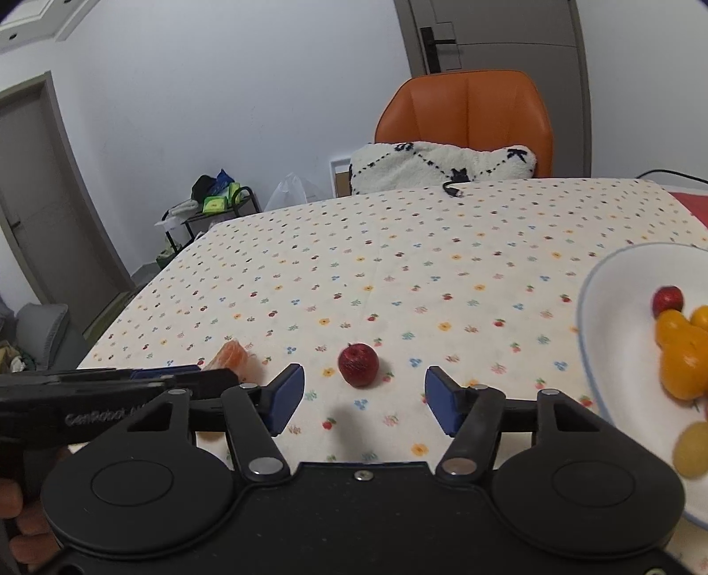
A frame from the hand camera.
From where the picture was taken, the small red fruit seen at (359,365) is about 7.1in away.
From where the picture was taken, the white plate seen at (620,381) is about 5.2in away.
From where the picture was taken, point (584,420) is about 2.6in away.
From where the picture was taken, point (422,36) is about 45.1in away.
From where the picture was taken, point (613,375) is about 5.2in away.
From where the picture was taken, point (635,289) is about 6.3in away.
